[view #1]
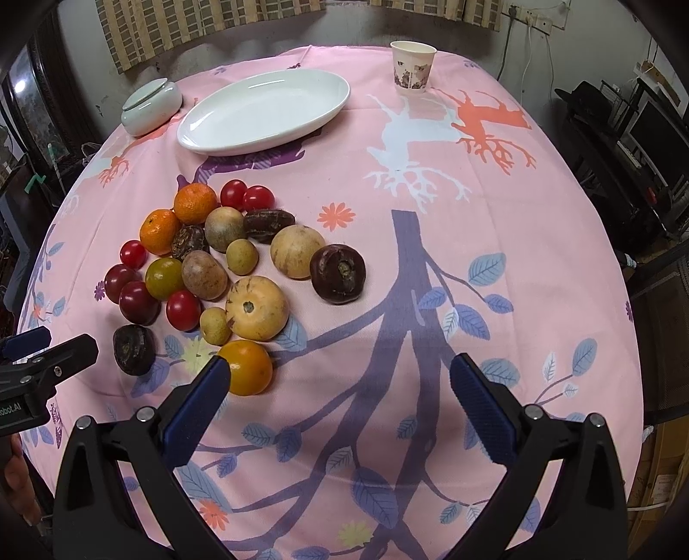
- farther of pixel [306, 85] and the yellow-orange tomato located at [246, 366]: pixel [306, 85]
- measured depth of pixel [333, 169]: 10 inches
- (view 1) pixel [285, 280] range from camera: 8 inches
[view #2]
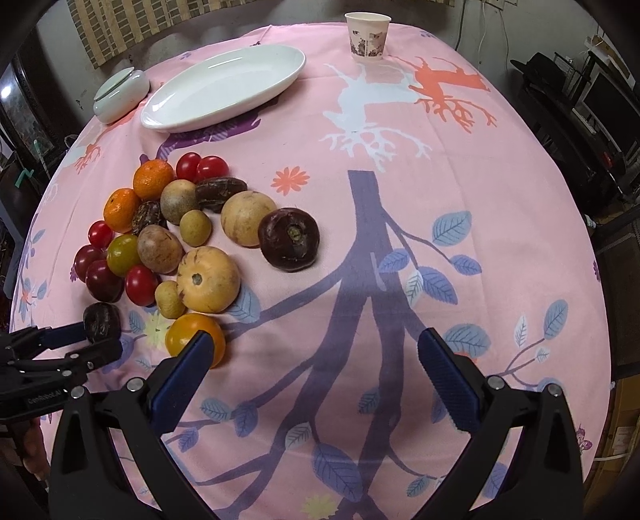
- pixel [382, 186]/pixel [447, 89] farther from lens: pixel [447, 89]
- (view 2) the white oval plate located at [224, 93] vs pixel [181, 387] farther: the white oval plate located at [224, 93]
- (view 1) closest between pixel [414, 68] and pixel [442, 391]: pixel [442, 391]
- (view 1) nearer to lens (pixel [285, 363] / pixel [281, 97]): pixel [285, 363]
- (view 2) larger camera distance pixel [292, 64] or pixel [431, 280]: pixel [292, 64]
